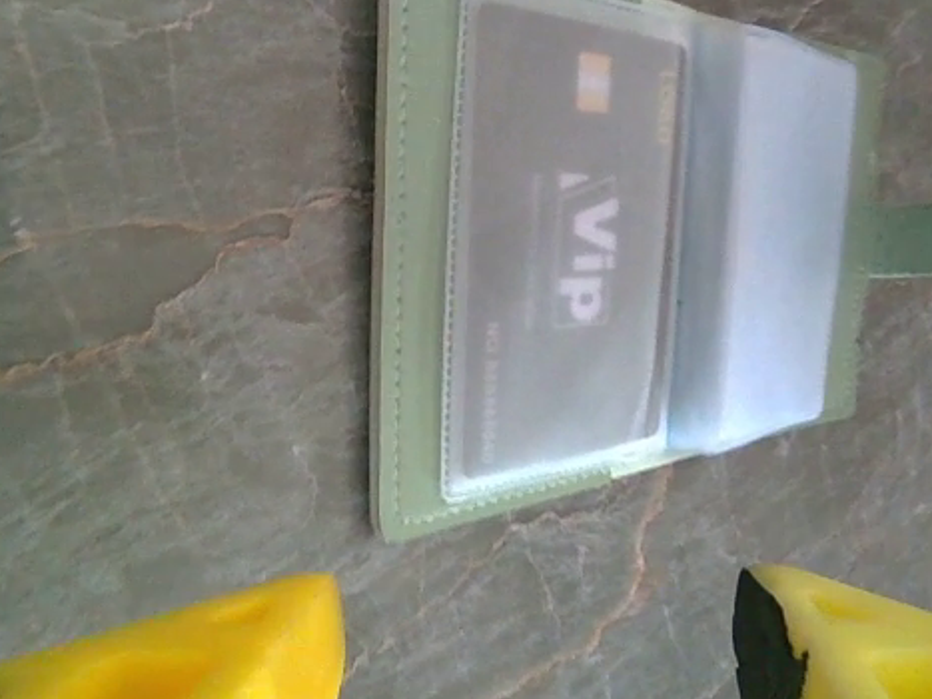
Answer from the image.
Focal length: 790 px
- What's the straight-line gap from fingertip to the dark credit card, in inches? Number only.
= 3.0
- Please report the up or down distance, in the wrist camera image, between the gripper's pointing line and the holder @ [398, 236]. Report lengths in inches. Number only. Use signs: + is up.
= +1.0
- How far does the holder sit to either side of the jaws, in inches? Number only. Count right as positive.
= -0.9
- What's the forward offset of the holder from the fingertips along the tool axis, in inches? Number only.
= 2.2
